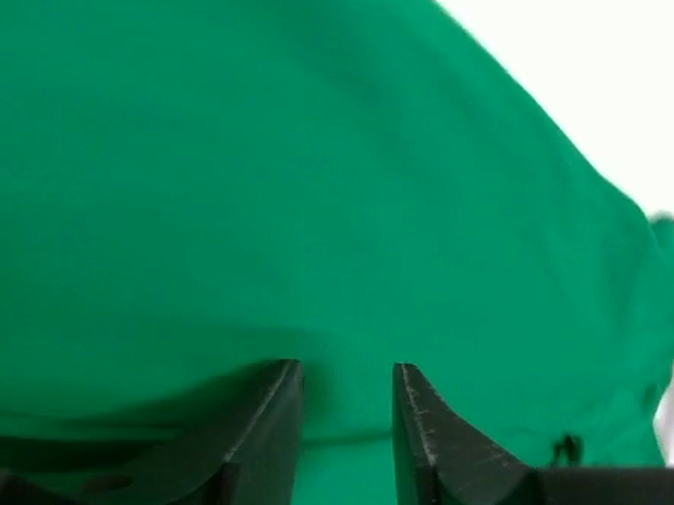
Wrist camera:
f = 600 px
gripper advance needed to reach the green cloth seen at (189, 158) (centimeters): 2.0
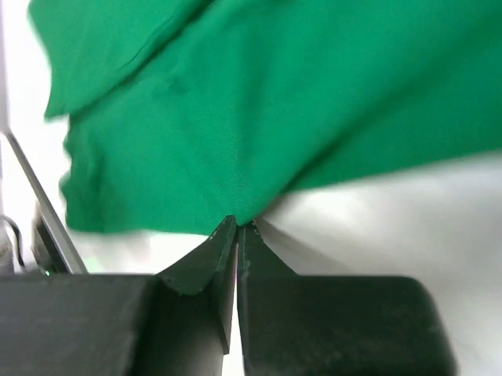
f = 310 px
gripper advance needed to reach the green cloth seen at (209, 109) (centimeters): 4.9
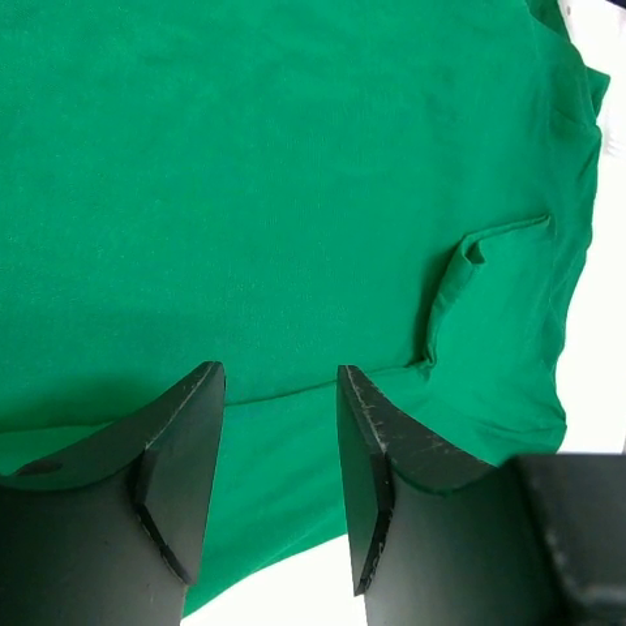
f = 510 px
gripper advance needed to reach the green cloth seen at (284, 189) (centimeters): 10.2
